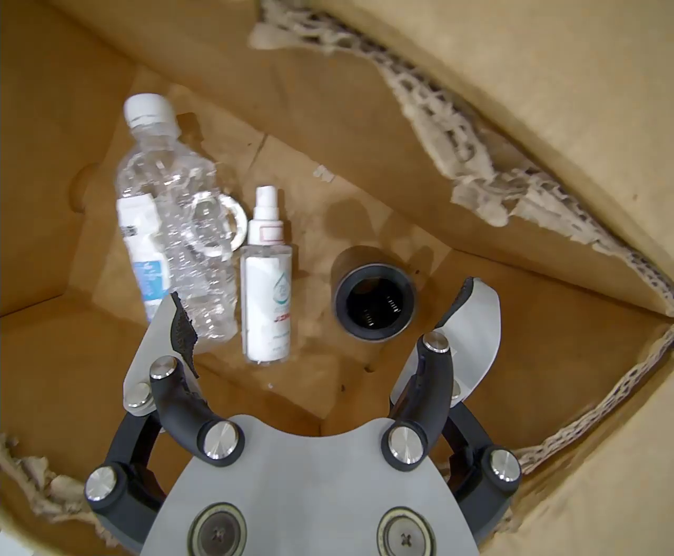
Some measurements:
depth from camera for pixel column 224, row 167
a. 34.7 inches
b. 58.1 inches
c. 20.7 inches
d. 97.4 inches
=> c
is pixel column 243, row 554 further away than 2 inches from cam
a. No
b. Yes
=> b
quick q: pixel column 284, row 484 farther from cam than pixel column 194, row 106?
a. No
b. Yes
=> a
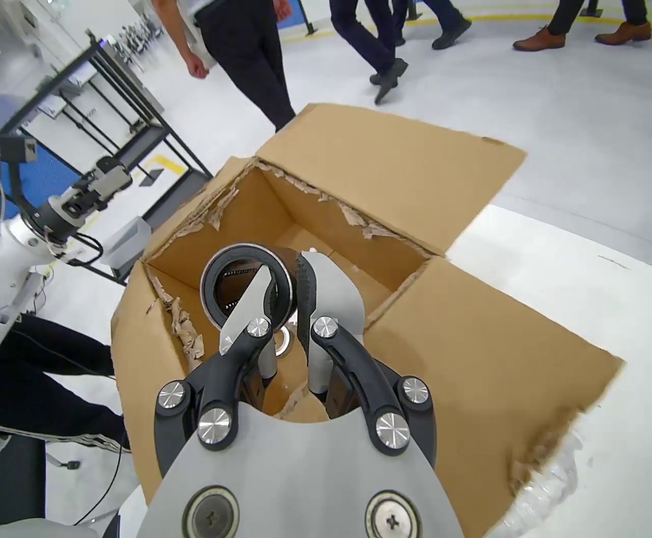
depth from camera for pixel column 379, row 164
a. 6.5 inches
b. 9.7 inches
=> b
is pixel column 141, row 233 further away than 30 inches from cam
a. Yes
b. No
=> a
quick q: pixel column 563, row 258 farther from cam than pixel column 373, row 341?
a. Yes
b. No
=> a
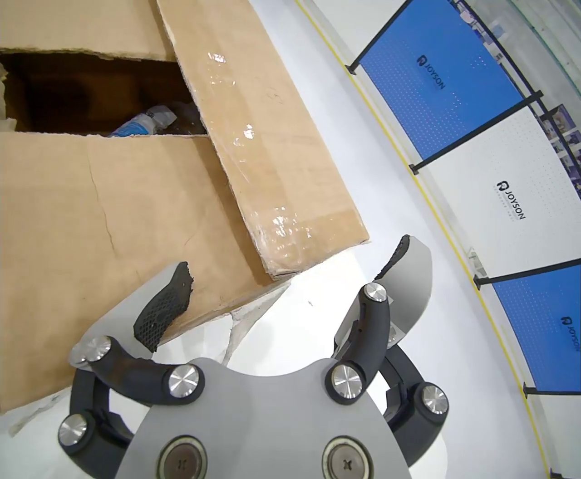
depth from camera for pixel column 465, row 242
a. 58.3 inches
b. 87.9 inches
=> b
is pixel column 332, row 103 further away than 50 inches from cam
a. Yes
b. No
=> a
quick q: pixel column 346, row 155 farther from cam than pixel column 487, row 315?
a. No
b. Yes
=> a
